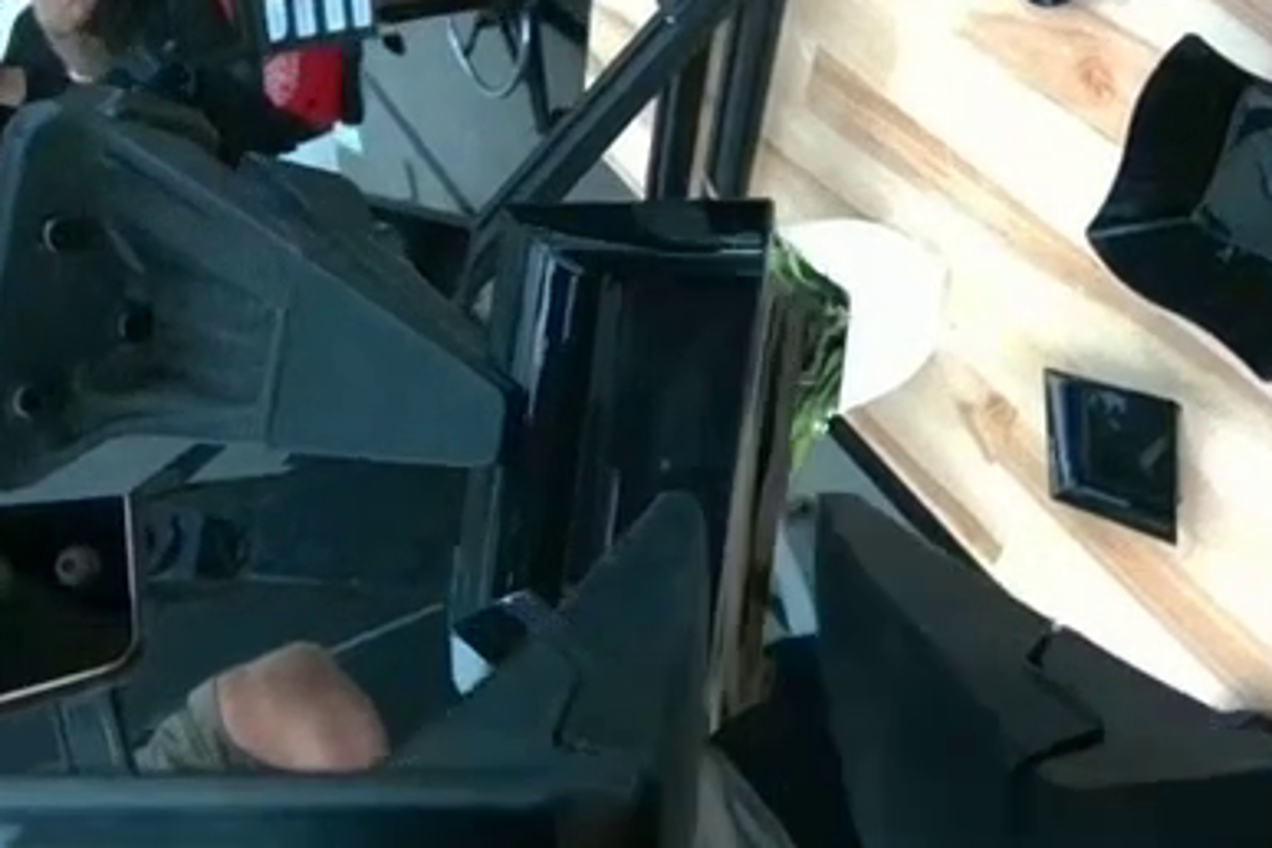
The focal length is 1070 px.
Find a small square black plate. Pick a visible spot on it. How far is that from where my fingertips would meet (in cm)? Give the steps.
Where the fingertips would meet: pixel (782, 547), depth: about 10.9 cm
Small square black plate: pixel (1112, 422), depth: about 43.0 cm
Forward = object depth - fingertip depth = 43.0 - 10.9 = 32.1 cm
Right of the fingertips: about 16.5 cm
Down from the fingertips: about 0.4 cm
Total distance = sqrt(forward^2 + right^2 + down^2) = sqrt(32.1^2 + 16.5^2 + 0.4^2) = 36.1 cm
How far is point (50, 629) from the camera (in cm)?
19.5
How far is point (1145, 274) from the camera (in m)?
0.375
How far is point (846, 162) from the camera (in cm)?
54.0
